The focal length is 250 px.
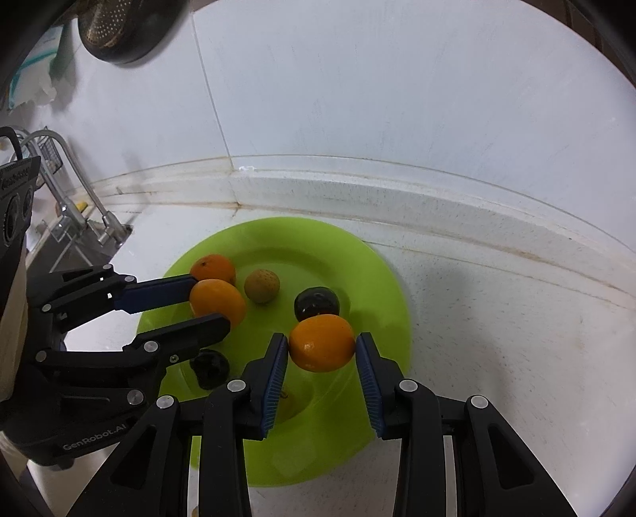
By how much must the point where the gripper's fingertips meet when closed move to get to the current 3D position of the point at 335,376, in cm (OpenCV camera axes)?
(0.8, 3.0, 1.9)

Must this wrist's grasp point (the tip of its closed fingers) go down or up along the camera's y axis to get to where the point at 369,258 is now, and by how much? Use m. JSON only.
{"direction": "up", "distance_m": 0.047}

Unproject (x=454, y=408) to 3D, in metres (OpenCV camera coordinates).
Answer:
(0.047, 0.048, 0.067)

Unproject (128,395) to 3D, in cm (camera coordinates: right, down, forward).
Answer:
(-7.2, 4.6, 6.1)

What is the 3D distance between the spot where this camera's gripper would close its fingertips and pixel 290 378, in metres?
0.047

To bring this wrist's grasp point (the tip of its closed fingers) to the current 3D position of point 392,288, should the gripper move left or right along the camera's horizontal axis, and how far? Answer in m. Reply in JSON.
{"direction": "right", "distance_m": 0.050}

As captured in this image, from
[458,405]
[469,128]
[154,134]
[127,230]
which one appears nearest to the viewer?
[458,405]

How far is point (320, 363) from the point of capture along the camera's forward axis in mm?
113

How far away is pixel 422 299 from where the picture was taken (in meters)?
0.185

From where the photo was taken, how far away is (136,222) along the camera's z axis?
0.311 meters

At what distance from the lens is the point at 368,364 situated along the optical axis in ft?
0.302

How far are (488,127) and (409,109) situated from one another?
0.069 meters

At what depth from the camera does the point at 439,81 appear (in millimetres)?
126

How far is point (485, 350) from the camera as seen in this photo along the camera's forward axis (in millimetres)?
151

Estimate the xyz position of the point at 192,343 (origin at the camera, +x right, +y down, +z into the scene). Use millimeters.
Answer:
(-63, 35, 104)

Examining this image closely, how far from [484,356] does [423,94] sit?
20.7 cm

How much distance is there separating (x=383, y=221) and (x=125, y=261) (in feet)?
1.092

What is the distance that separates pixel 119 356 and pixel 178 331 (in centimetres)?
3.4

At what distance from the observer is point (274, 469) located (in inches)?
4.18

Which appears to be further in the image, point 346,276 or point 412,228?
point 412,228

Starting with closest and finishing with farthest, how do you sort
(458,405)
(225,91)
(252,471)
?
1. (458,405)
2. (252,471)
3. (225,91)

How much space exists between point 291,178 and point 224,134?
0.314 ft

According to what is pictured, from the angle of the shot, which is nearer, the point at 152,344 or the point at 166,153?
the point at 152,344

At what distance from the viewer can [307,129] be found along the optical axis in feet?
0.651

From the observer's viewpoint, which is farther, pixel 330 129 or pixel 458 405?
pixel 330 129

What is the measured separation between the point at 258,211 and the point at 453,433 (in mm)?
276

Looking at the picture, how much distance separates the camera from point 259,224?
8.94 inches
